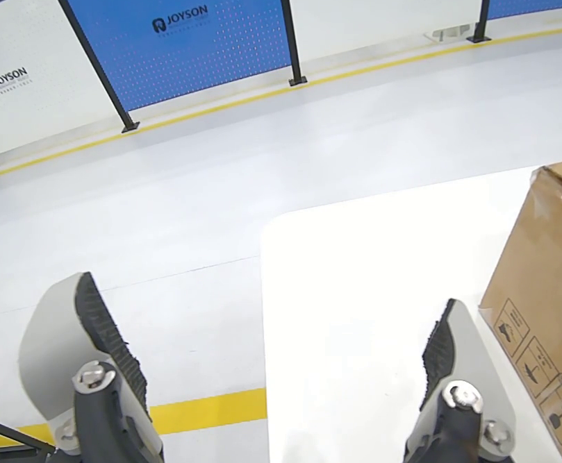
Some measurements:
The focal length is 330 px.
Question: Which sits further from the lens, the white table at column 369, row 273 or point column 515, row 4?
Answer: Point column 515, row 4 lies farther out.

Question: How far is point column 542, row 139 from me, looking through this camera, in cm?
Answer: 167.9 cm, roughly.

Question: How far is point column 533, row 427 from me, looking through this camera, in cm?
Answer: Approximately 23.6 cm.

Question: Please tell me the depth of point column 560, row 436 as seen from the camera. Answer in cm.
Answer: Its depth is about 21.7 cm.

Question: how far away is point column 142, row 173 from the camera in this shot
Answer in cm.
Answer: It's 222.2 cm away.

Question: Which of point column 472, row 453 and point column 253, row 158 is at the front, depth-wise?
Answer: Point column 472, row 453, by the look of it.

